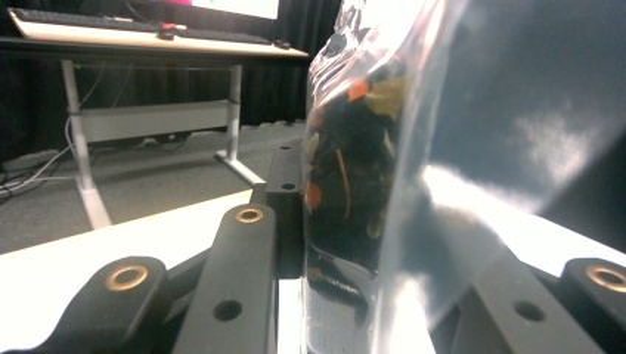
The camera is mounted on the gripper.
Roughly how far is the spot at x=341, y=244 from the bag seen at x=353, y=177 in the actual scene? 17 mm
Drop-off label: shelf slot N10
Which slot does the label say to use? Slot N10
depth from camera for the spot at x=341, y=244 78 mm
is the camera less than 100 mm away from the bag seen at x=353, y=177 Yes
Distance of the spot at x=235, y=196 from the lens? 474 mm
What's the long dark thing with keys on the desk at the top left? It's a computer keyboard.
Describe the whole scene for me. A black gripper is up against a shiny plastic bag with a dark, colorful printed design, over a white surface. Behind it is a desk with pale metal legs, holding a keyboard and part of a lit screen. The floor is grey carpet with cables on the left, and dark curtains hang at the back.
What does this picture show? A close-up of a shiny plastic bag at a black gripper, with a desk and grey carpet in the background.
